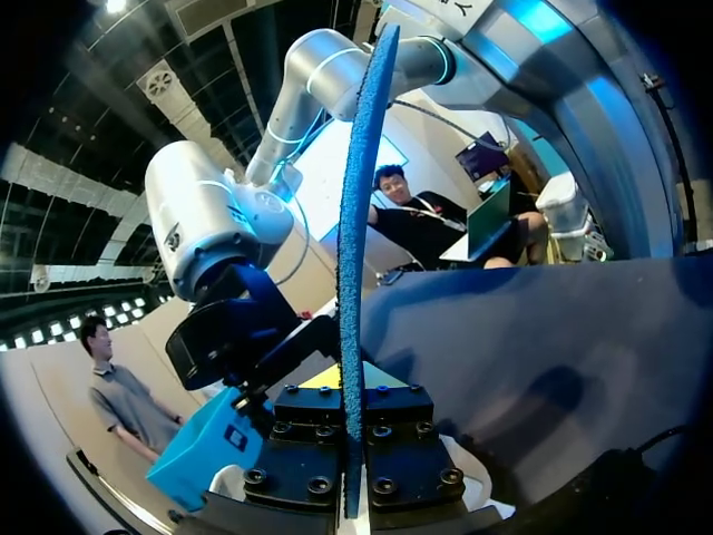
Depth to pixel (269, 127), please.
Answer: Roughly 0.43 m.
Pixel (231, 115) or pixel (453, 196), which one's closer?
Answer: pixel (453, 196)
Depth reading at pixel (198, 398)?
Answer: It's about 1.75 m away.
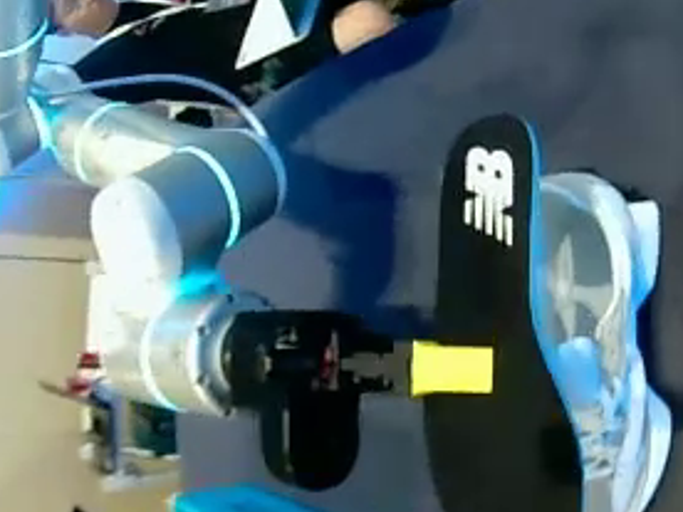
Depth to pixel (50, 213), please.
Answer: Roughly 1.98 m.
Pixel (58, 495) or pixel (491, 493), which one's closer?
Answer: pixel (491, 493)
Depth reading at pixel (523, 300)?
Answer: It's about 0.24 m away.
